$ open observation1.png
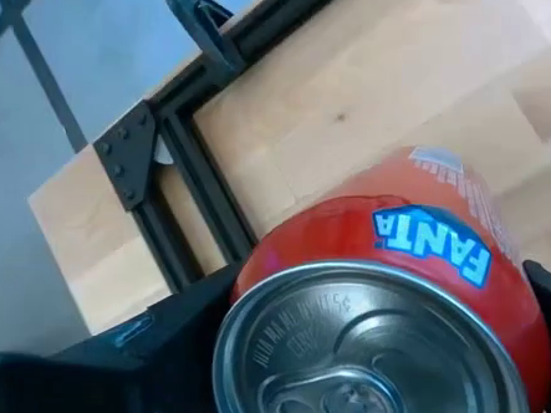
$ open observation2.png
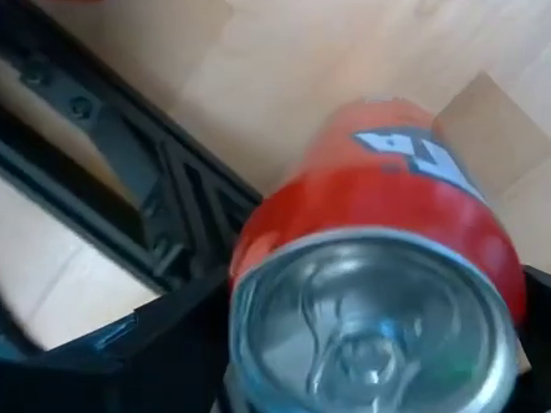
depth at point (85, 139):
19.5 centimeters.
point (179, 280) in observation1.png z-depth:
30.0 centimeters.
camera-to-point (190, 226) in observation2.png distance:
16.0 centimeters.
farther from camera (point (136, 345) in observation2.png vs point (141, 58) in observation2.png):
Point (141, 58) in observation2.png.
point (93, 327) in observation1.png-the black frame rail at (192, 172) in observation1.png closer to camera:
The black frame rail at (192, 172) in observation1.png.
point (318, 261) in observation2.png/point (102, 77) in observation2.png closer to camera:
Point (318, 261) in observation2.png.
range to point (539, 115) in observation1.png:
20.3 centimeters.
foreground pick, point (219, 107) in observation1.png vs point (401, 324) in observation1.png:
Point (401, 324) in observation1.png.
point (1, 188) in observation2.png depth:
23.0 centimeters.
